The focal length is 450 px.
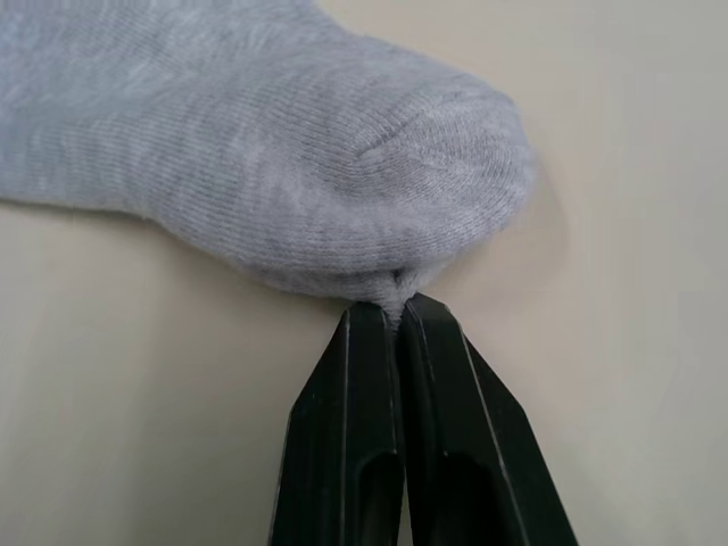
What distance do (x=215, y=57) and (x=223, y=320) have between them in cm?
6.3

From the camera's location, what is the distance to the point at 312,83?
0.302ft

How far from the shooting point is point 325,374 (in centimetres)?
6.8

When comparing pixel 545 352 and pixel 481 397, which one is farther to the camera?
pixel 545 352

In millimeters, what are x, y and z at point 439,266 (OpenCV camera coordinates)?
(15, -1, 90)

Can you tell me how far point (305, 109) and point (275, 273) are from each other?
0.034m

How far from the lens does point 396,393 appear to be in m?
0.064

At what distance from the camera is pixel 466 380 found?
0.217ft

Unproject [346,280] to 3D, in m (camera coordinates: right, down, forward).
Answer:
(-0.003, 0.002, 0.084)

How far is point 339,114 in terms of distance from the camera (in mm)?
88

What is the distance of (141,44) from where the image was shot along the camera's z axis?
110mm

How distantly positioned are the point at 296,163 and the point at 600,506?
0.088 m

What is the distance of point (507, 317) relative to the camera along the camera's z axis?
93 mm

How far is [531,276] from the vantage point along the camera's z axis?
0.314ft

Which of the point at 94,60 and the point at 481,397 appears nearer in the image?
the point at 481,397

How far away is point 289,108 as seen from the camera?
0.091 m

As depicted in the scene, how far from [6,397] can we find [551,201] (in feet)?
0.422

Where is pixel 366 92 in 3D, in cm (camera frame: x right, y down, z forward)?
(0.0, -3.6, 8.9)

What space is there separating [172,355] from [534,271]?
81 millimetres

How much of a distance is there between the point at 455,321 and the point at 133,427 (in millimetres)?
71

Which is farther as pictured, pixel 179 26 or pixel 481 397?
pixel 179 26
